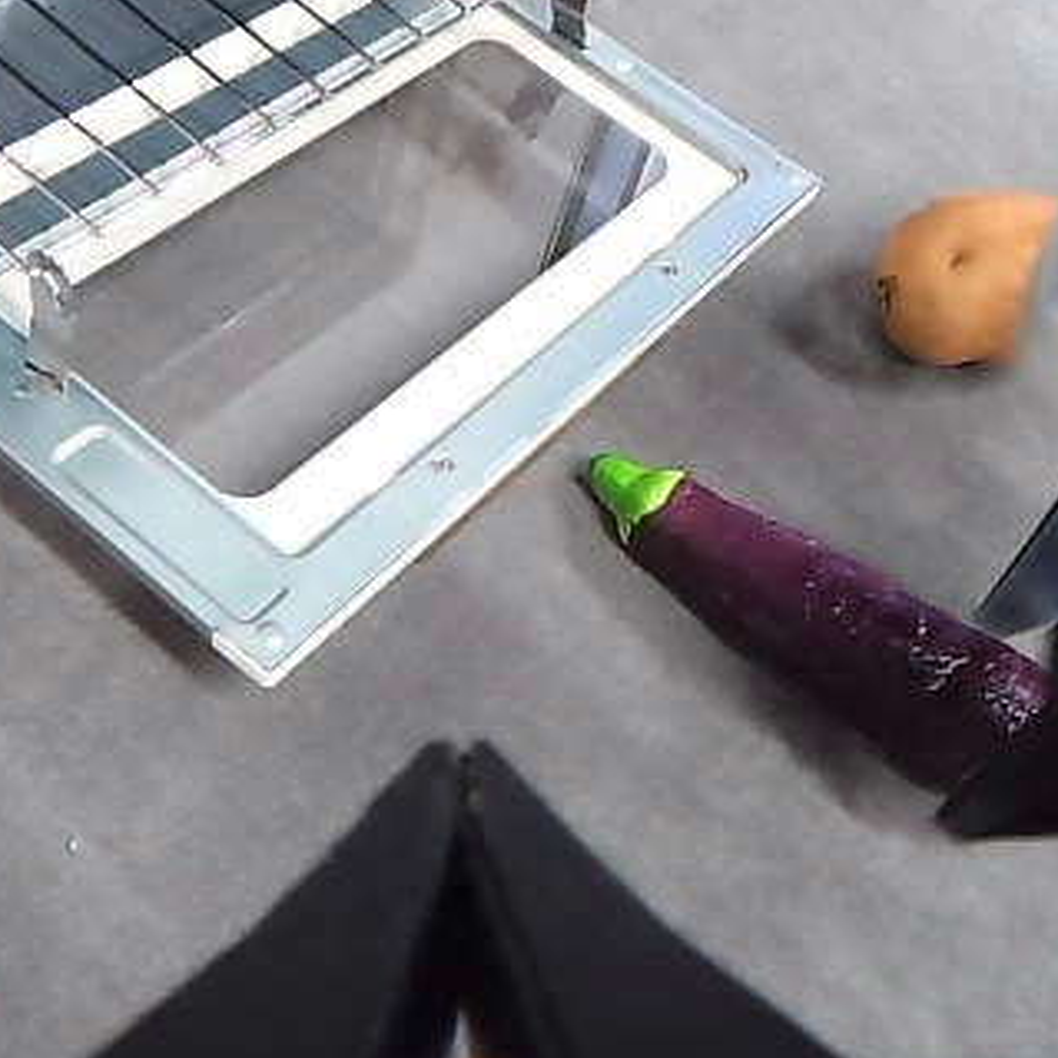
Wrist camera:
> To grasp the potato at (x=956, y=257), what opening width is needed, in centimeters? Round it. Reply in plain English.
From the image, the width of the potato at (x=956, y=257) is estimated at 5 centimeters.
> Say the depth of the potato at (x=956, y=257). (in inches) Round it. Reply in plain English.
From the viewpoint of this photo, the potato at (x=956, y=257) is 21 inches away.
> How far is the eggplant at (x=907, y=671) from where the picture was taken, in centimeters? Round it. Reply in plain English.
The eggplant at (x=907, y=671) is at a depth of 44 centimeters.
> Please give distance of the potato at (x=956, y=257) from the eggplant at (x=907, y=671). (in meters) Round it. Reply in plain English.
The segment joining the potato at (x=956, y=257) and the eggplant at (x=907, y=671) has a length of 0.17 meters.
